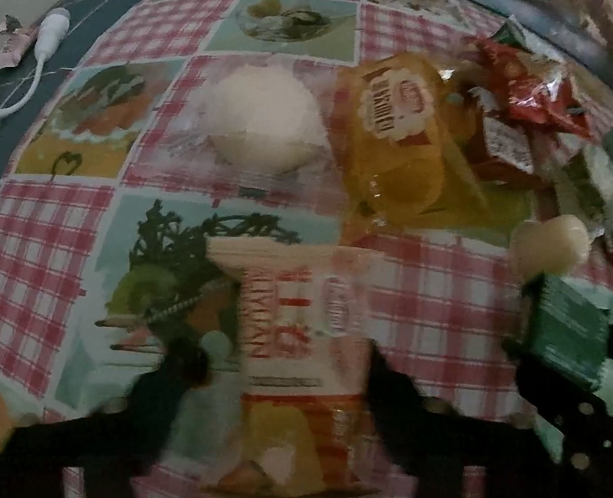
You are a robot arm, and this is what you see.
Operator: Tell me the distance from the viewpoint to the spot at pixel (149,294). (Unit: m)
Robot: 0.127 m.
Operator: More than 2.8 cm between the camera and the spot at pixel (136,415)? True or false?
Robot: True.
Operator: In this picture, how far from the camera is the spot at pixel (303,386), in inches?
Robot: 3.2 in.
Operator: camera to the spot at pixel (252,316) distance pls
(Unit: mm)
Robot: 86 mm.
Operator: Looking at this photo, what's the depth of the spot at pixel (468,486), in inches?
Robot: 3.8 in.
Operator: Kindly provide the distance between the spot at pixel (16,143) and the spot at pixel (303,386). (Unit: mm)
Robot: 280 mm.
